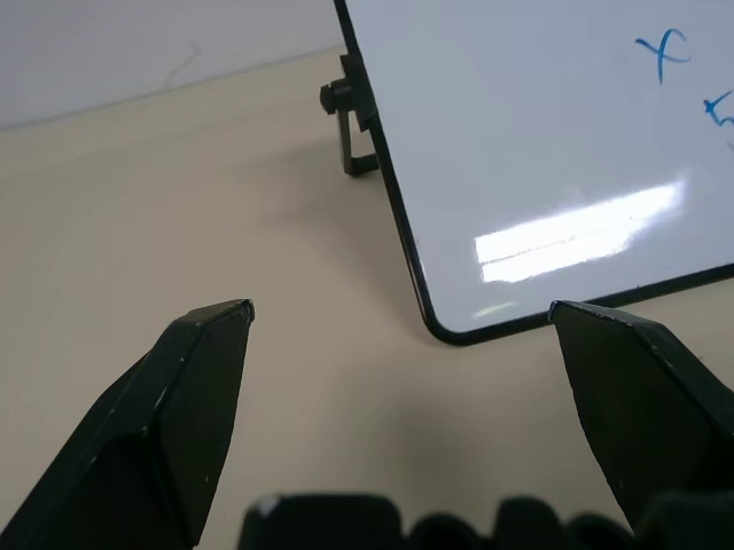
dist the spot at (664, 76) to the spot at (389, 84)?
a: 11.7 centimetres
b: 5.9 centimetres
a
Is the spot at (430, 101) more in the foreground than the spot at (342, 140)?
a: Yes
b: No
a
how far is the spot at (703, 157) from the spot at (396, 166) in real life
a: 8.6 centimetres
b: 12.5 centimetres
c: 5.9 centimetres
d: 18.1 centimetres
b
How far from the camera would you say the spot at (507, 289) is?
a: 24.5 centimetres
b: 34.3 centimetres
c: 17.5 centimetres
c
